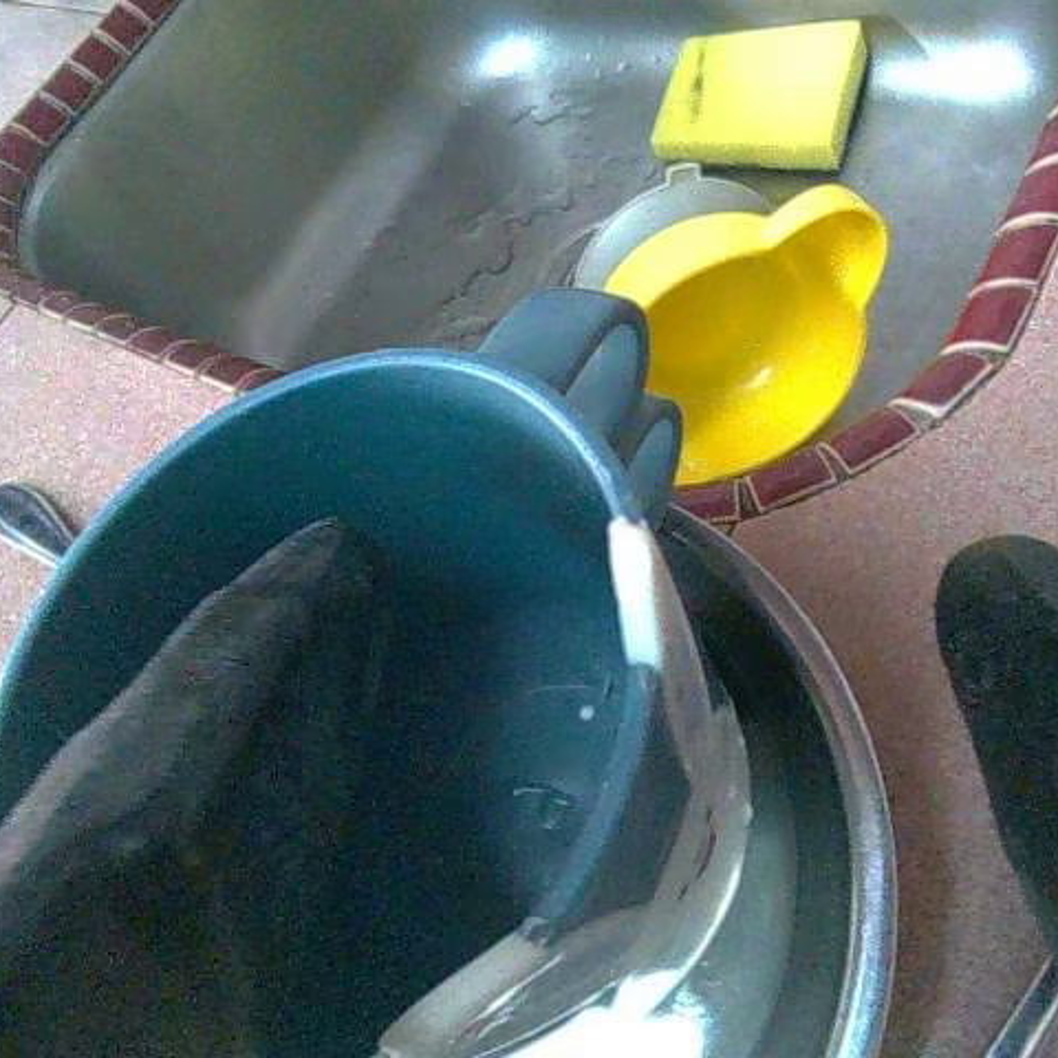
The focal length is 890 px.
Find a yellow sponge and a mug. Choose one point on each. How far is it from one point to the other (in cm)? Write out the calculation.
Yellow sponge: at (757, 98), depth ≈ 42.4 cm
Mug: at (556, 783), depth ≈ 13.7 cm
Gap across the image ≈ 25.8 cm
Depth gap = 42.4 - 13.7 = 28.7 cm
Distance = √(gap across the image² + depth gap²) = √(25.8² + 28.7²) = 38.6 cm
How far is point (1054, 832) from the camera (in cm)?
7.7
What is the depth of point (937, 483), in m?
0.184
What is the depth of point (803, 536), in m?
0.189
